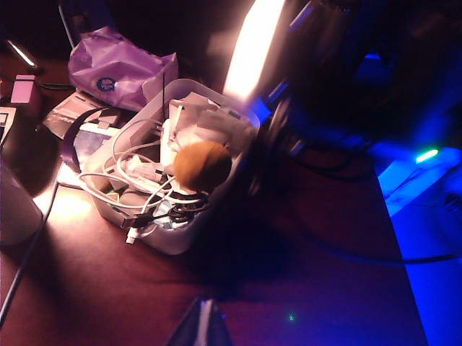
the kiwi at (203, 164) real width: 6.4 cm
